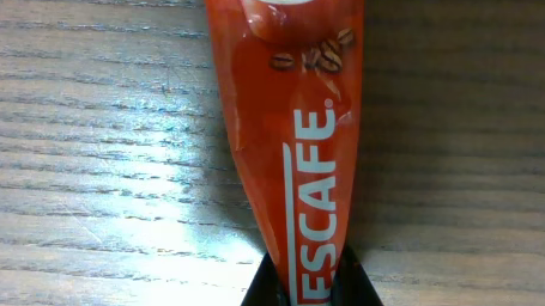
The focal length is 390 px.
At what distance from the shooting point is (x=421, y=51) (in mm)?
75

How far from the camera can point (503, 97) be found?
78mm

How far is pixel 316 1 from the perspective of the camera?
0.06 meters

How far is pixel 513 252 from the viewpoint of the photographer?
93mm

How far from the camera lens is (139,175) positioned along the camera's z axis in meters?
0.09

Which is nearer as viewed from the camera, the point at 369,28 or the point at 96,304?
the point at 369,28

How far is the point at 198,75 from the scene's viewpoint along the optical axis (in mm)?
80

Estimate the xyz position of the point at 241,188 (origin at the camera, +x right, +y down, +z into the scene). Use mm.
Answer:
(-7, 8, 90)

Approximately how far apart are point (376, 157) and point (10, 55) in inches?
3.09

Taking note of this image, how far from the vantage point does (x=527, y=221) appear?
0.292ft

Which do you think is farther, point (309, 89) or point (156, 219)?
point (156, 219)

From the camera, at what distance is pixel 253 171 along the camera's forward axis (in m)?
0.07

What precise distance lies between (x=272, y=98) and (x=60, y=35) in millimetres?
45

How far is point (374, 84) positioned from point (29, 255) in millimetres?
92

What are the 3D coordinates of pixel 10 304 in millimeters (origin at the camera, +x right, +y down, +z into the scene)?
(-68, 39, 106)

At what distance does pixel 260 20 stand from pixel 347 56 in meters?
0.02

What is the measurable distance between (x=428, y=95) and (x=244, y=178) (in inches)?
1.64

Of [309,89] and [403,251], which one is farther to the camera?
[403,251]

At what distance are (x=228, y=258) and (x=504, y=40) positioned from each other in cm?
7.9

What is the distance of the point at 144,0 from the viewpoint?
0.07m

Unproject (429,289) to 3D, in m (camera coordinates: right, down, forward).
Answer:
(0.041, 0.035, 0.098)
